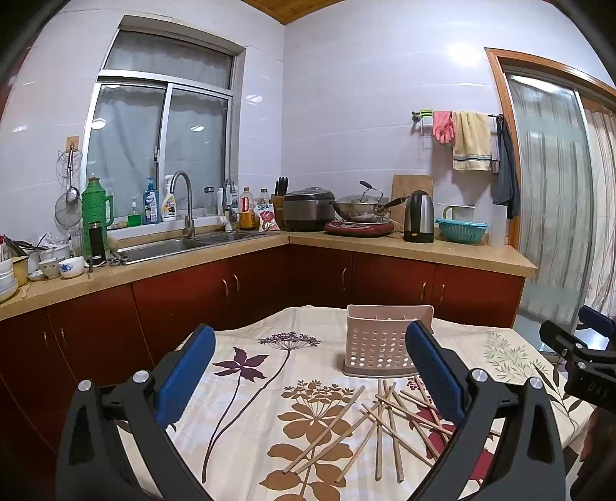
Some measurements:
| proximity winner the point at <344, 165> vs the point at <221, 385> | The point at <221, 385> |
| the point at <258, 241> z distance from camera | 104.9 cm |
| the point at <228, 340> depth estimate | 59.8 cm |
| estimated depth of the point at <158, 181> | 118.5 cm |
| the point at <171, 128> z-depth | 124.0 cm |
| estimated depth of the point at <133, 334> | 61.0 cm |
